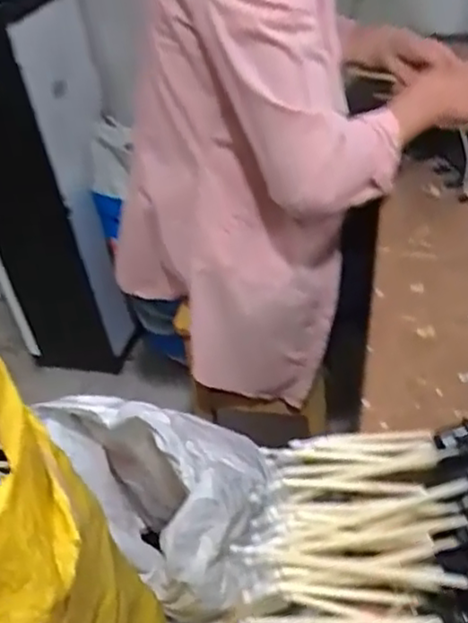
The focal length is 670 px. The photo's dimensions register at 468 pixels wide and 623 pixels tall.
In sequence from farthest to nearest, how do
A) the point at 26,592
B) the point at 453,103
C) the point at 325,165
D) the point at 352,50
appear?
the point at 352,50 > the point at 453,103 > the point at 325,165 > the point at 26,592

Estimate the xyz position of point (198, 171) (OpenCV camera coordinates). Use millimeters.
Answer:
(-43, -173, 889)

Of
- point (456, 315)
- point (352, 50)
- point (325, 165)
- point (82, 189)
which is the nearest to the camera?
point (456, 315)

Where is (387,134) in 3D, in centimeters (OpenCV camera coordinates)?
(17.5, -19.7, 78.3)

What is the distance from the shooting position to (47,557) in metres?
0.49

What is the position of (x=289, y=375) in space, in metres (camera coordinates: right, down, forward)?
(0.086, 0.100, 1.029)

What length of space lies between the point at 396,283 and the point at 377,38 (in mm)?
536

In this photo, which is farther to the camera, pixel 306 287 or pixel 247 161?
pixel 306 287

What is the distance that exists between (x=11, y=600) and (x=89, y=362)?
123.7 centimetres

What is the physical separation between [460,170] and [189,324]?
1.412ft

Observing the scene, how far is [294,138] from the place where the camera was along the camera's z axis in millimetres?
747

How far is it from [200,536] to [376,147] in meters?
0.49

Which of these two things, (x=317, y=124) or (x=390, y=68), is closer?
(x=317, y=124)

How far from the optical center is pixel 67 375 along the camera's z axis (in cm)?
169.6

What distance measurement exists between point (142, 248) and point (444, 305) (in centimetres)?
55.0

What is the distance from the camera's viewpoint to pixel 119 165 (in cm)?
137.9

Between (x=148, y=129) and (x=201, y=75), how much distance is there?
5.22 inches

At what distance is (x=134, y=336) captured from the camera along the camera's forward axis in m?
1.60

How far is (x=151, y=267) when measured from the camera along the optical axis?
110.8cm

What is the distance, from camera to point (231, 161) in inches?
33.13

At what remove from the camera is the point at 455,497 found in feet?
1.38

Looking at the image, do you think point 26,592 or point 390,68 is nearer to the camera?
point 26,592

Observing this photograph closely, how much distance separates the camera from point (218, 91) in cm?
76.6
